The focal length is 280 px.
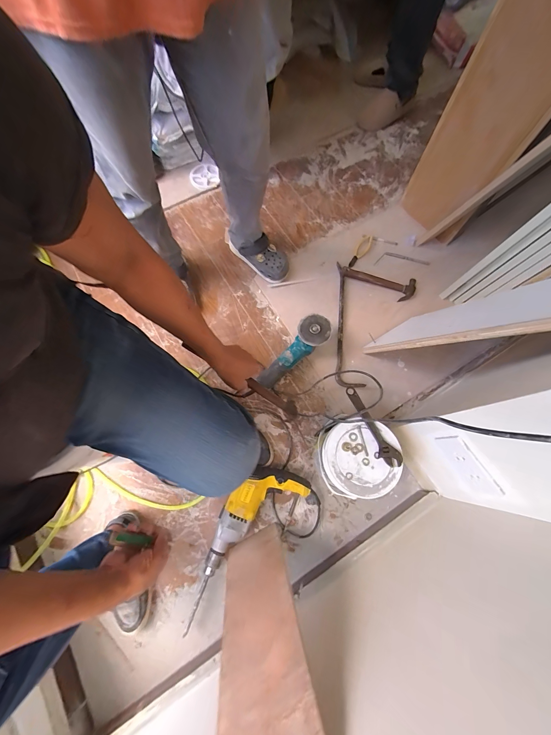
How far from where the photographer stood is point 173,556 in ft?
2.437

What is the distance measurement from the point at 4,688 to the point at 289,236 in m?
1.190

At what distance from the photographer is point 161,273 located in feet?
1.269

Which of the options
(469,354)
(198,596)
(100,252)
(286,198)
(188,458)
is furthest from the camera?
(286,198)

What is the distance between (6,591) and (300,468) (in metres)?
0.624

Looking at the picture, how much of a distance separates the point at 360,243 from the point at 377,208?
0.189 metres

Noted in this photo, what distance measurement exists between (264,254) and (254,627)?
0.945 meters

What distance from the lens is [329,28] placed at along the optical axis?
3.880ft

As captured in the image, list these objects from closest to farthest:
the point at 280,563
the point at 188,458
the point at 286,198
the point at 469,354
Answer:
the point at 188,458 → the point at 280,563 → the point at 469,354 → the point at 286,198

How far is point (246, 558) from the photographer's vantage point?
26.03 inches

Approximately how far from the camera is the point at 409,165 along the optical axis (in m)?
1.073

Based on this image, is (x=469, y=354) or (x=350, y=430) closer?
(x=350, y=430)

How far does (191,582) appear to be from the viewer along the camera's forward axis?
28.38 inches

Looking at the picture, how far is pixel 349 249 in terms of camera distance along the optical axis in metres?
1.000

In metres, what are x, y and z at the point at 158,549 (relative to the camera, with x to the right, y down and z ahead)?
(-0.195, 0.304, 0.468)

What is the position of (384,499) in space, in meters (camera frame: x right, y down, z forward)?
(0.301, 0.366, 0.773)

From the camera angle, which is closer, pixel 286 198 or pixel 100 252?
pixel 100 252

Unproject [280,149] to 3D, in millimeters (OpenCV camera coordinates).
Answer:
(22, -868, 1114)

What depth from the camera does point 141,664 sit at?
667 mm

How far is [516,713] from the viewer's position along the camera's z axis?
46.6 centimetres

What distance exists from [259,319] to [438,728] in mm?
968

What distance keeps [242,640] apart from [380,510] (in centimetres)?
46.1

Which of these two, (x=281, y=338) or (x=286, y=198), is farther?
(x=286, y=198)
